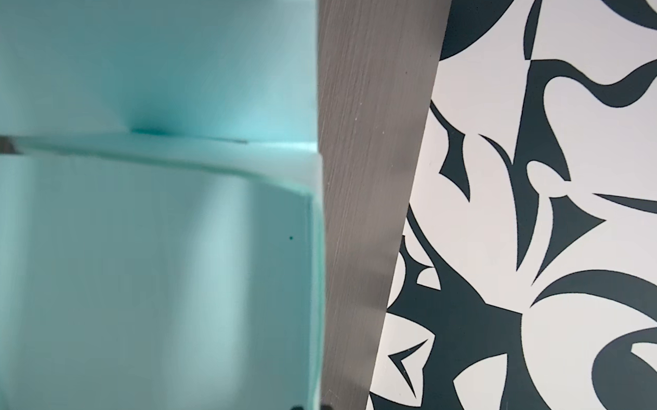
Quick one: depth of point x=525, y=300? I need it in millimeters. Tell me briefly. In this image, the depth of point x=525, y=300 is roughly 487 millimeters.
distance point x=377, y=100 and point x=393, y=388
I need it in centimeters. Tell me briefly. From point x=377, y=100 to point x=393, y=388 it is 41.5 centimeters.
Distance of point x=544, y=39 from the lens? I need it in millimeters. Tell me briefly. Point x=544, y=39 has a depth from the camera of 520 millimeters.
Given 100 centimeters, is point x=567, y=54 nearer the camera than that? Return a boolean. True
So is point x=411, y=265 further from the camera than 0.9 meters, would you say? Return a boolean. False
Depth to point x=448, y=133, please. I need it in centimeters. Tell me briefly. Point x=448, y=133 appears at a camera distance of 55.6 centimeters.
